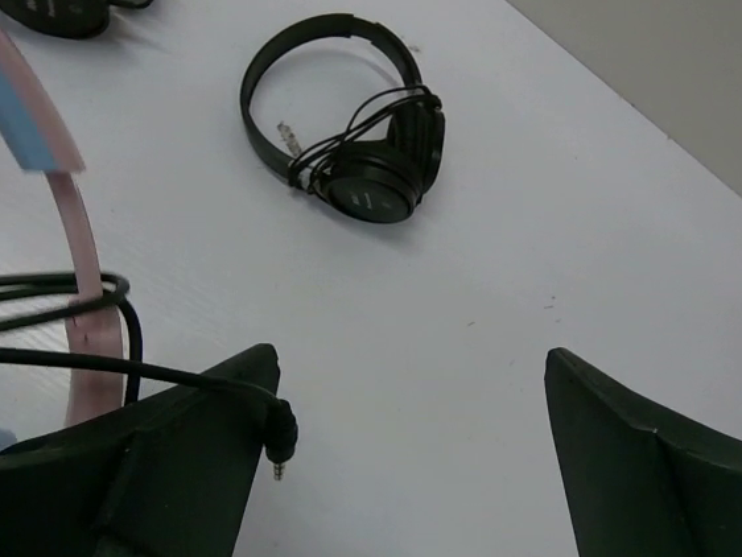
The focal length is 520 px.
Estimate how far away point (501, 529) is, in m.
0.376
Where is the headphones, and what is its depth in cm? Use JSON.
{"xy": [378, 180], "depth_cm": 35.0}
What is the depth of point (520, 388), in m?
0.419
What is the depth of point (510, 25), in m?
0.548
